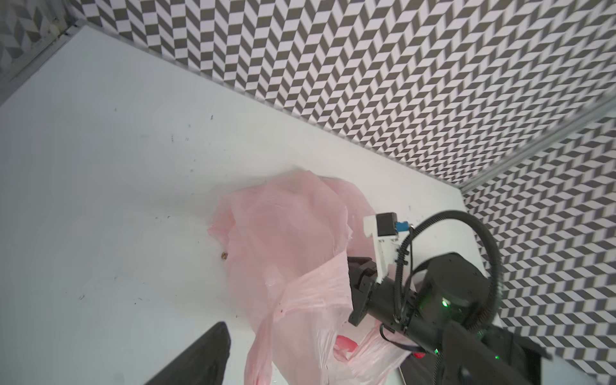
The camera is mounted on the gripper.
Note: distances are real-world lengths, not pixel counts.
- How far does pixel (404, 337) sit from pixel (258, 52)? Tell me briefly.
- Close to 577 millimeters.
- Give me the range from the camera to pixel (404, 337). Tell me briefly.
- 303 millimeters from the camera.
- For this image, determine the depth of pixel (258, 52). Tell me briefly.
- Depth: 472 millimeters.
- distance camera pixel (345, 81)
Tell me briefly.
- It's 538 millimeters away.
- How far is pixel (379, 40) from me, looking through this camera? Tell me briefly.
- Roughly 463 millimeters from the viewpoint.
